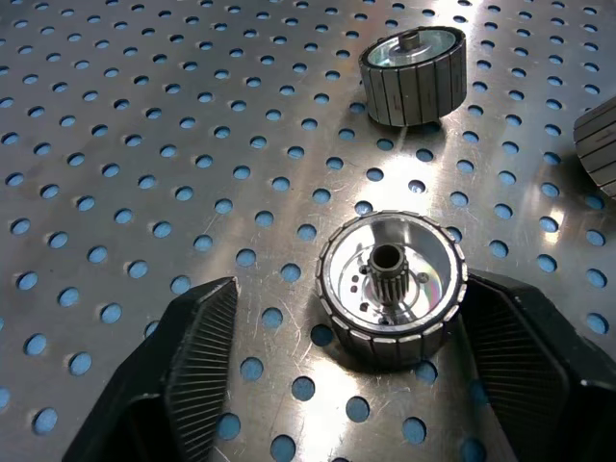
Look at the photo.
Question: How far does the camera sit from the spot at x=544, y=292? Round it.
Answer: approximately 11 centimeters

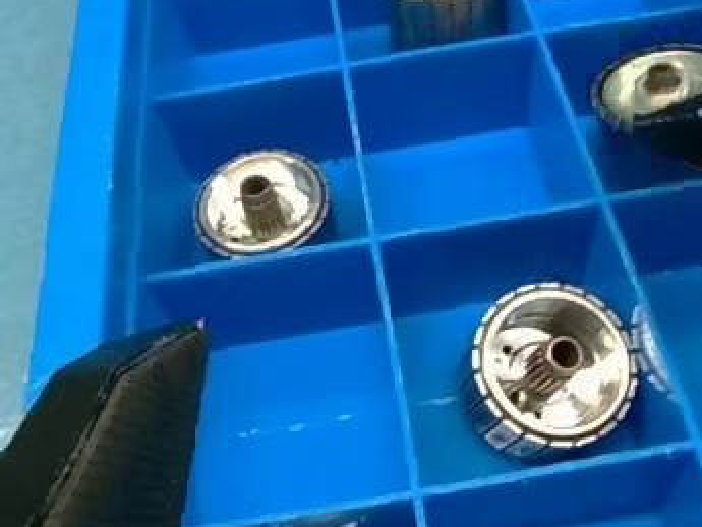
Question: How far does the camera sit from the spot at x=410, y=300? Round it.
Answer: approximately 20 centimeters

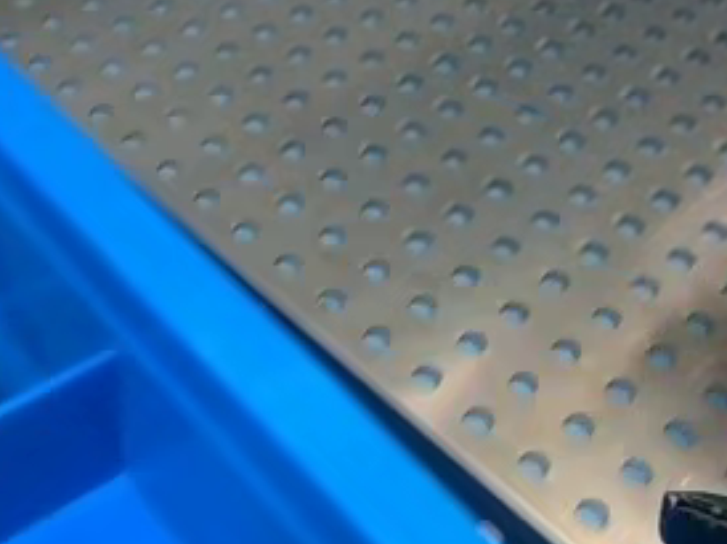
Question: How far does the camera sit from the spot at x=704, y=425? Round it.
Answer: approximately 29 centimeters

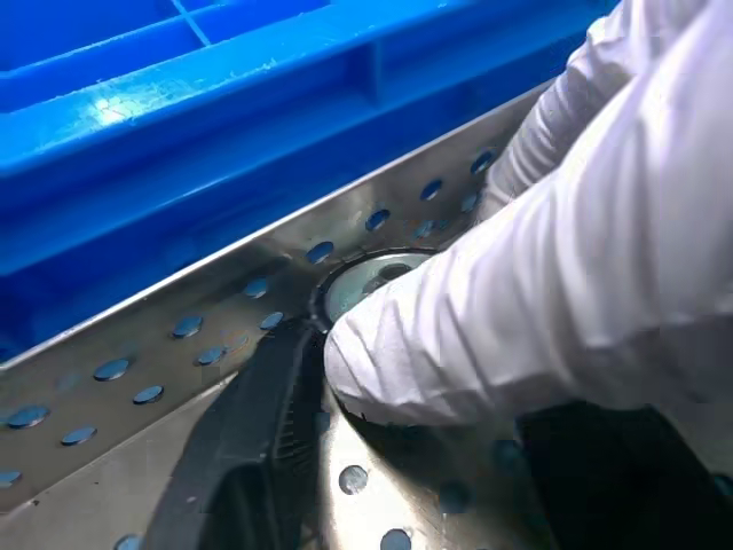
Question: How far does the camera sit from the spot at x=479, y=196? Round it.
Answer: approximately 11 centimeters

